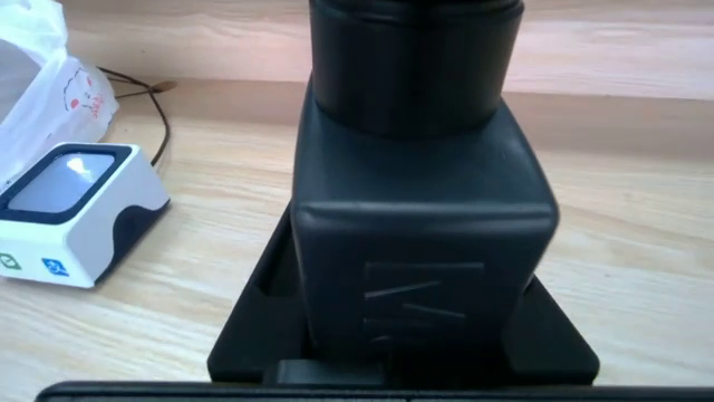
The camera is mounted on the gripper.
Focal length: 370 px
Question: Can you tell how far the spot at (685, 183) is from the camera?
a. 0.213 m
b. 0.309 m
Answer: b.

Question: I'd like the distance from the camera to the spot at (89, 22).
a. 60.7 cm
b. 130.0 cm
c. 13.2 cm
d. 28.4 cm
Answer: a.

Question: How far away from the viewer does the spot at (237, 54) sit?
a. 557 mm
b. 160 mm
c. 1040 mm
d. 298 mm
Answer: a.

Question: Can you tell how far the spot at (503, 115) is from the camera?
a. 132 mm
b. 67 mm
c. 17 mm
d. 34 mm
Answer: b.

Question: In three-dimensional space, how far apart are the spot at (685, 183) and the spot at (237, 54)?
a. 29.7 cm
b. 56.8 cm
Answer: b.

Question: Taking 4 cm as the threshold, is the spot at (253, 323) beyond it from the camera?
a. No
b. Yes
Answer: b.

